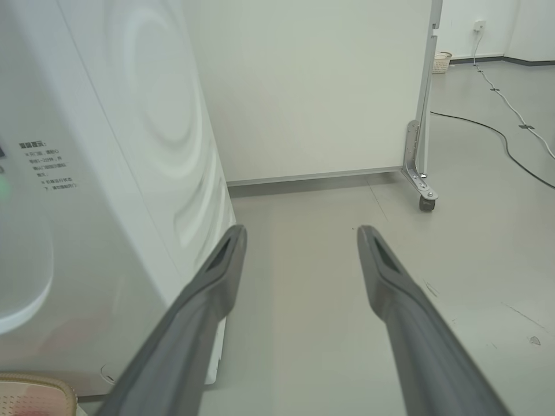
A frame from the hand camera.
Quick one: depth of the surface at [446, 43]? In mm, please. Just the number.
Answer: 2730
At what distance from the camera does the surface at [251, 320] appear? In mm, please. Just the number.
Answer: 617
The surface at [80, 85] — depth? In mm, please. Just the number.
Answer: 249
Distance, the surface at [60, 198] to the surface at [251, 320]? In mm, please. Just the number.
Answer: 457
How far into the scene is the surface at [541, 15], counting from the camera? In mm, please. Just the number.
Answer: 2400
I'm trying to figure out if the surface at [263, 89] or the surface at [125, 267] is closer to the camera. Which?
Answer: surface at [125, 267]
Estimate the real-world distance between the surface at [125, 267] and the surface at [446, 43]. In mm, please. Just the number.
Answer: 3438
